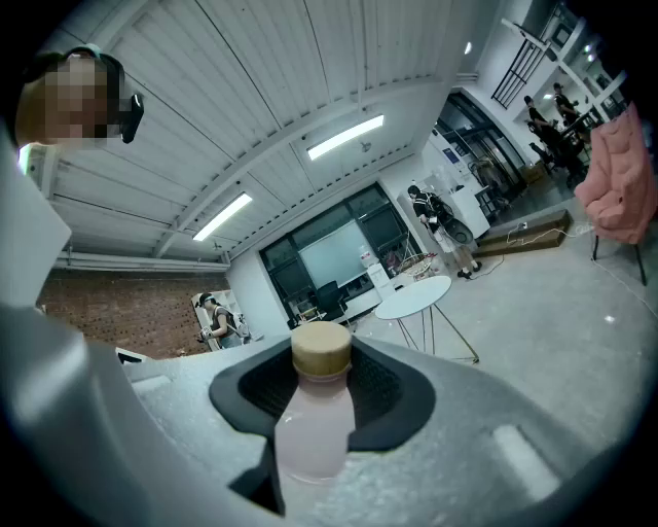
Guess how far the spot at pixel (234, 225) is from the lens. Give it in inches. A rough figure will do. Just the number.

117

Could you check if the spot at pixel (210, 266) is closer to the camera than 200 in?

yes

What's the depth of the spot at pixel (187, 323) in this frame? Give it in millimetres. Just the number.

2277

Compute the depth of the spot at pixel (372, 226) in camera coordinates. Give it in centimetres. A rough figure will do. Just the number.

358

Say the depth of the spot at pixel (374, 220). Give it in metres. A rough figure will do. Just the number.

3.58

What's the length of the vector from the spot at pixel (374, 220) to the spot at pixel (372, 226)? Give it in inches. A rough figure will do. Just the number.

6

